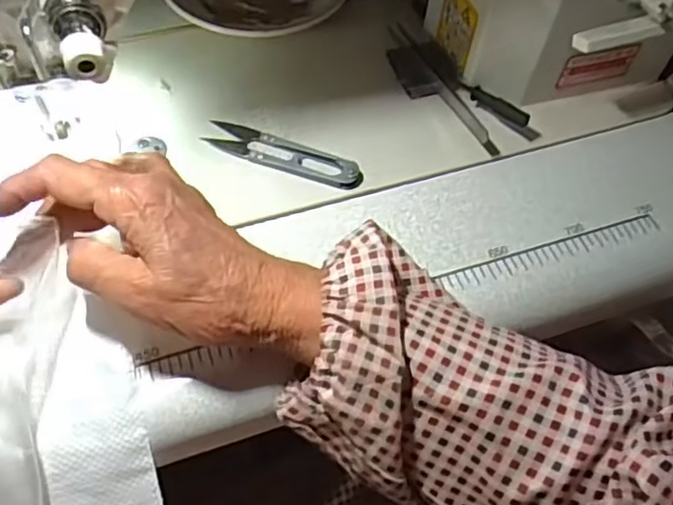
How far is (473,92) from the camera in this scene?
432 millimetres

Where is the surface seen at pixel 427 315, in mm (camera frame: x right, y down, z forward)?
(44, 31, 316)

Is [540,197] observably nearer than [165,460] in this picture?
No

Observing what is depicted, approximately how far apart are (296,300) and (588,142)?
238mm

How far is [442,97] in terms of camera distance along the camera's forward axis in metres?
0.44

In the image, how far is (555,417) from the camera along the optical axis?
0.29 metres

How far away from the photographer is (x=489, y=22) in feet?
1.29

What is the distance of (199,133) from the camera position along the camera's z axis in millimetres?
419

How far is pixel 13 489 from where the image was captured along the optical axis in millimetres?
303

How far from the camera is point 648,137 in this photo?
0.43 metres

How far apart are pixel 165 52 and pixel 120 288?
0.23m

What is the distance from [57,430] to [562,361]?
243 millimetres

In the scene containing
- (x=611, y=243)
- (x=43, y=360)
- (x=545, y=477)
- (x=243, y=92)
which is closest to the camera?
(x=545, y=477)

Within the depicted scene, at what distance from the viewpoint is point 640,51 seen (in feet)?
1.43

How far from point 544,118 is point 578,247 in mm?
102

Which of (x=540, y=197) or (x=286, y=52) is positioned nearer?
(x=540, y=197)

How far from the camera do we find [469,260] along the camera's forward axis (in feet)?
1.24

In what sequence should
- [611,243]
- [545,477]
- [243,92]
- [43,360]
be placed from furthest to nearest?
1. [243,92]
2. [611,243]
3. [43,360]
4. [545,477]

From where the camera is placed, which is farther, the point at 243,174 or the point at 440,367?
the point at 243,174

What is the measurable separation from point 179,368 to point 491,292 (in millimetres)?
175

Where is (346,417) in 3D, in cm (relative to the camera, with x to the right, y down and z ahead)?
(0.4, 7.6, 29.8)

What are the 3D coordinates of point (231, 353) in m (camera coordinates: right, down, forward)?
(-0.054, 0.053, 0.339)

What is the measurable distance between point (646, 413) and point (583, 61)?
0.24 meters
